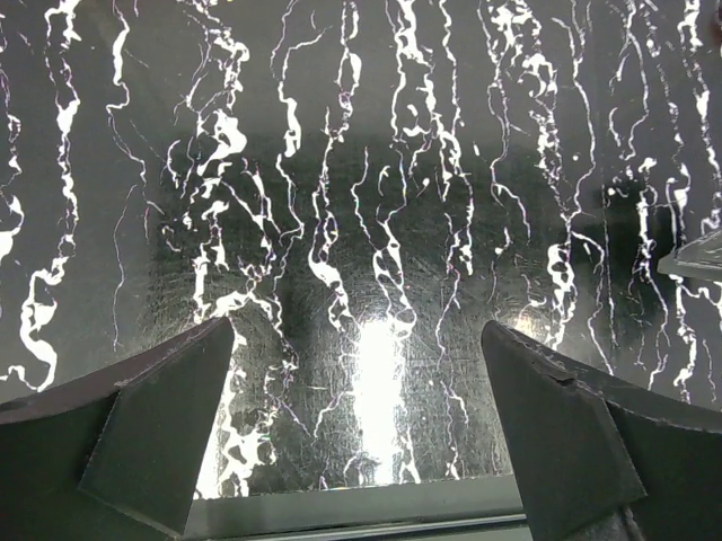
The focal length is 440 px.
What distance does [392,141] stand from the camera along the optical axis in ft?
1.29

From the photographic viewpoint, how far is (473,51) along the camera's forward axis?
417 millimetres

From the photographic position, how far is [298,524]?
0.35 m

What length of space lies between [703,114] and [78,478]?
593mm

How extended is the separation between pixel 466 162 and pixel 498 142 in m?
0.04

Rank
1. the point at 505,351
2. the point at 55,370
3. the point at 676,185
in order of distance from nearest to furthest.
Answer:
the point at 505,351, the point at 55,370, the point at 676,185

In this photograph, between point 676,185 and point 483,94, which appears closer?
point 483,94

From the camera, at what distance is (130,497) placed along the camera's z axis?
3.36 inches

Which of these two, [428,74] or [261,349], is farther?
[428,74]

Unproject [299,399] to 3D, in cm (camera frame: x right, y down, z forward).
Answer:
(-5.1, 10.1, 35.4)

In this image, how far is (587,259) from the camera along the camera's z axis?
1.354 ft

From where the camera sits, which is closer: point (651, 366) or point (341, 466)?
point (341, 466)

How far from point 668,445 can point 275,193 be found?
34.1 cm

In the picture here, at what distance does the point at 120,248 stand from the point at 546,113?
1.315 feet

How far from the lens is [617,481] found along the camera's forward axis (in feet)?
0.24

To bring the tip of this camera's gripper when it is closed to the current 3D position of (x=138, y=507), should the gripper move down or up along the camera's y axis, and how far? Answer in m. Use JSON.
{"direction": "down", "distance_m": 0.028}

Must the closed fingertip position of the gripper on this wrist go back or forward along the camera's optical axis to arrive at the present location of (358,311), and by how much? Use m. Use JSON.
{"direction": "forward", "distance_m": 0.220}

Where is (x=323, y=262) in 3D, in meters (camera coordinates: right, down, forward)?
(-0.033, -0.011, 0.369)

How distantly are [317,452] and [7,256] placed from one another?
0.921 ft

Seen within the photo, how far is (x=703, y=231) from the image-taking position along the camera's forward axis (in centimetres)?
43.9

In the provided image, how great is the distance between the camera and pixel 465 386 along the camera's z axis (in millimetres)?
379

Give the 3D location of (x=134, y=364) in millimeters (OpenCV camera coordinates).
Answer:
(-51, 20, 98)

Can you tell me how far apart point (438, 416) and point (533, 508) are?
10.68 inches

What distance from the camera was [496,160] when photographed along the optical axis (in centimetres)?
40.8

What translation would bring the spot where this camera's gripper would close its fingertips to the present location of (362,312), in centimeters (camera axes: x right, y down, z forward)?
(0.2, 1.3, 22.1)

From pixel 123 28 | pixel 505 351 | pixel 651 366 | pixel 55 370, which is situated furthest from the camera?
pixel 651 366

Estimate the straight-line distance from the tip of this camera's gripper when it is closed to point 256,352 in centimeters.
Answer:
22.3
